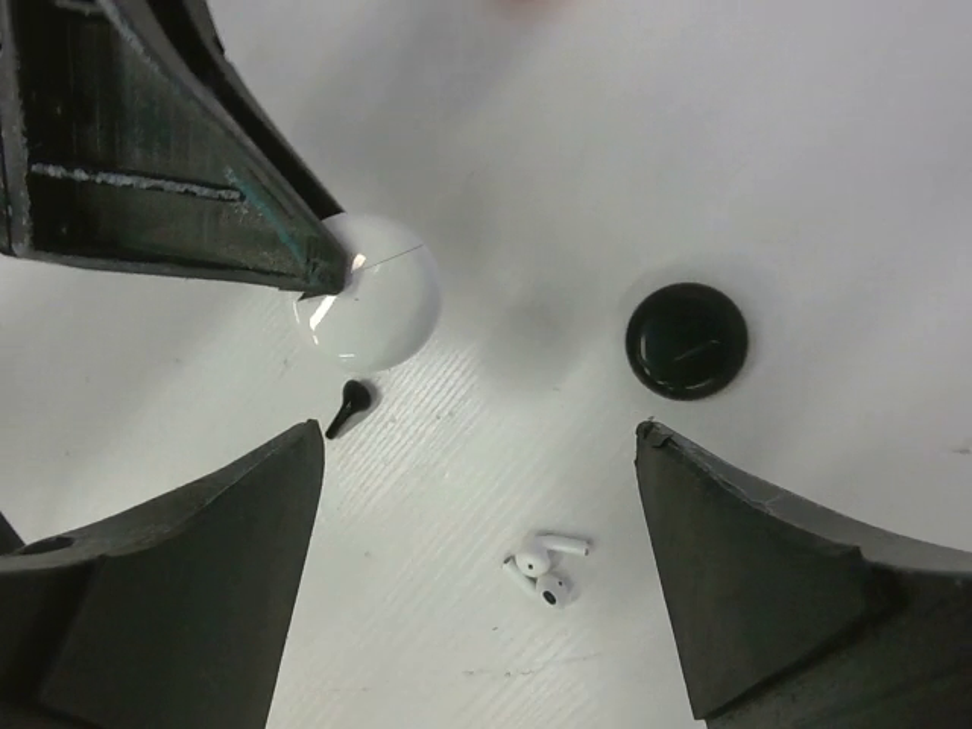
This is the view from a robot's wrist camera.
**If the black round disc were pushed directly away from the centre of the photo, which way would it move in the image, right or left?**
Right

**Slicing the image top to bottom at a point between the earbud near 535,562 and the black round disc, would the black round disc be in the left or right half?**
Right

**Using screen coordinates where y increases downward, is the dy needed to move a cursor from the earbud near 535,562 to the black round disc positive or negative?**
Negative

